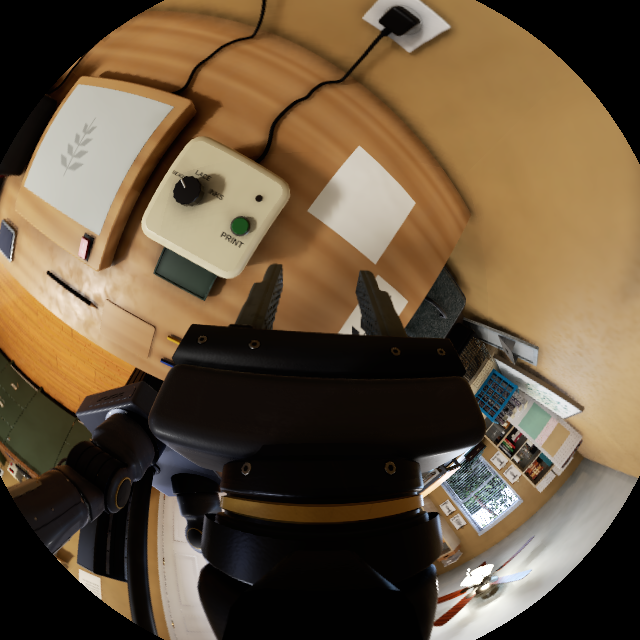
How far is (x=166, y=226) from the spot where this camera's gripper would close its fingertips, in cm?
17.4

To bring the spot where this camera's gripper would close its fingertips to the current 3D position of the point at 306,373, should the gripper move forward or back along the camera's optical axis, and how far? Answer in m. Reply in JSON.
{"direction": "back", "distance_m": 0.096}

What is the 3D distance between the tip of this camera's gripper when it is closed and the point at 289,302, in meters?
0.179

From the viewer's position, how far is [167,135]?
0.152 metres

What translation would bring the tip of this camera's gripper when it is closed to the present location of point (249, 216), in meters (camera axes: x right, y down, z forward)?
(-0.073, -0.075, 0.036)

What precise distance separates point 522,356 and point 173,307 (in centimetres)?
149.5

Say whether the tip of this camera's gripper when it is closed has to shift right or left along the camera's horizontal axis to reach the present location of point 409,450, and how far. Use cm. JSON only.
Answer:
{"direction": "right", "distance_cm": 2.4}

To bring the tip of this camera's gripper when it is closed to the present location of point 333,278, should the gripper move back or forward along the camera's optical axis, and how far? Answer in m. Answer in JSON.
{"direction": "forward", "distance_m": 0.180}

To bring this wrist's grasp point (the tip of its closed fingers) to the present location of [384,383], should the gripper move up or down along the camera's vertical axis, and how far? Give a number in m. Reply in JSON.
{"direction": "down", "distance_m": 0.052}

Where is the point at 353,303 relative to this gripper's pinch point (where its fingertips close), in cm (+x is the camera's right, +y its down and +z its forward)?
(5.8, 0.3, 21.0)

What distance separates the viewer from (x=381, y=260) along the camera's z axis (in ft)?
1.165

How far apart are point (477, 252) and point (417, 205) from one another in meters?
0.342

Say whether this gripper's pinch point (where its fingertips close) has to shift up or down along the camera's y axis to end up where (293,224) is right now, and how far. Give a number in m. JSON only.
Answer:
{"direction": "up", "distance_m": 0.106}

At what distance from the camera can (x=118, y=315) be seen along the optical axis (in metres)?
0.239

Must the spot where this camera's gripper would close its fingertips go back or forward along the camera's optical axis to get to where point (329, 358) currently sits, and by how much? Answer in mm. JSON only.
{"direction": "back", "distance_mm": 91}

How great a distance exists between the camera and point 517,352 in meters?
0.833

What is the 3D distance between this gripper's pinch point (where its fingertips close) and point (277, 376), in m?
0.110

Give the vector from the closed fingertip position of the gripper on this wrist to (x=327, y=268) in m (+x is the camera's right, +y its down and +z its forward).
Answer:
(0.011, -0.049, 0.170)

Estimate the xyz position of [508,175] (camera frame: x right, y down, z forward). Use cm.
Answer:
(32.3, -24.7, 20.3)
